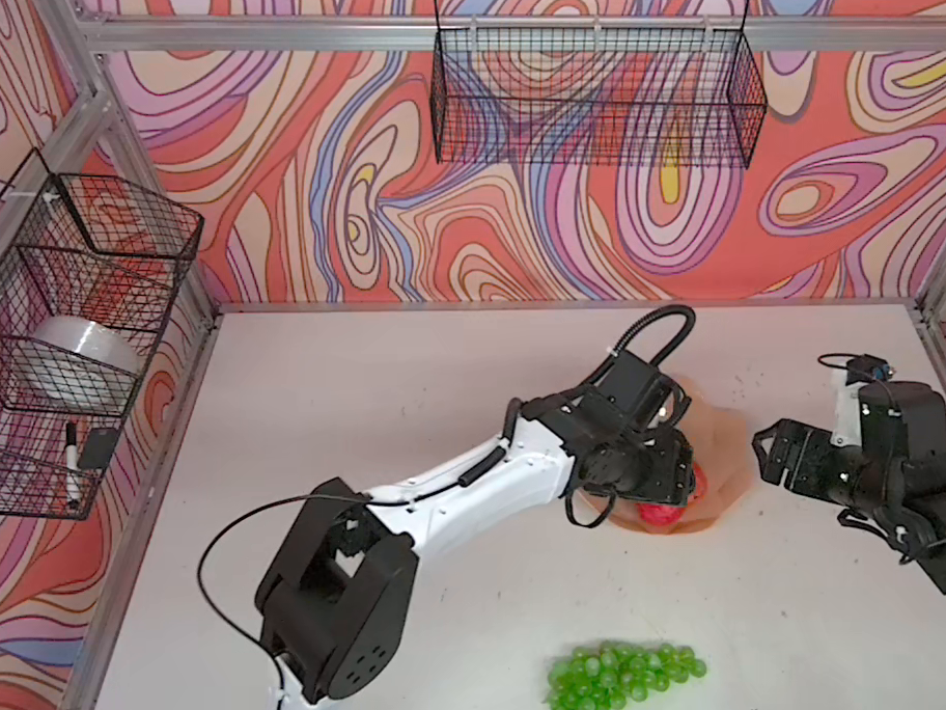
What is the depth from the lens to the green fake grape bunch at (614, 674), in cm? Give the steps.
Edge pixels: (549, 704), (678, 643)
Physical size ≈ 15.6 cm
Size in pixels = √((678 − 549)² + (704 − 643)²) = 143 px
Focal length ≈ 760 px
Distance from the camera = focal length × physical size ÷ size in pixels = 760 × 15.6 ÷ 143 = 82.9 cm
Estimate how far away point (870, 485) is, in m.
0.67
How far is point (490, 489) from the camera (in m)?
0.57
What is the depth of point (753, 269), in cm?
123.8
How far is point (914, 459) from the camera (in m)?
0.61
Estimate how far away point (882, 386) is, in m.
0.66
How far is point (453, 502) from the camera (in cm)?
54.9
